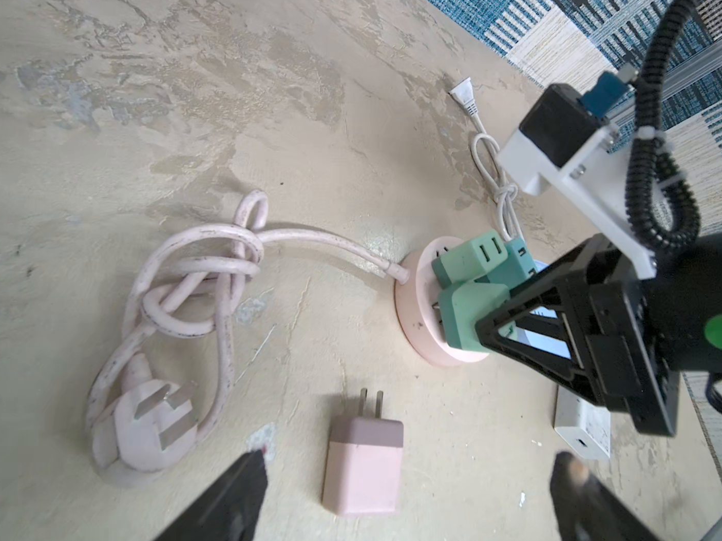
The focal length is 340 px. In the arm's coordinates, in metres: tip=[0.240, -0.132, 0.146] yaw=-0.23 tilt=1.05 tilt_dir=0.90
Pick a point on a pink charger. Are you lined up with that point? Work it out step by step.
Pink charger: pixel (362, 464)
Going straight down, the gripper lands at: (257, 422)
Gap right in the image ≈ 0.053 m
Gap up in the image ≈ -0.020 m
Image right, in the arm's axes = (cos(yaw), sin(yaw)) = (cos(-0.23), sin(-0.23)) = (0.974, -0.228)
Image up, in the arm's axes = (-sin(yaw), cos(yaw)) = (0.228, 0.974)
Move = gap right × image right + gap up × image up = 0.053 × (0.974, -0.228) + (-0.020) × (0.228, 0.974) = (0.047, -0.032) m
New position = tip + move = (0.240, -0.132) + (0.047, -0.032) = (0.287, -0.164) m
Length of the move = √(0.047² + (-0.032)²) = 0.057 m
Lined up (within 0.02 m)? 0.057 ≥ 0.02, so no
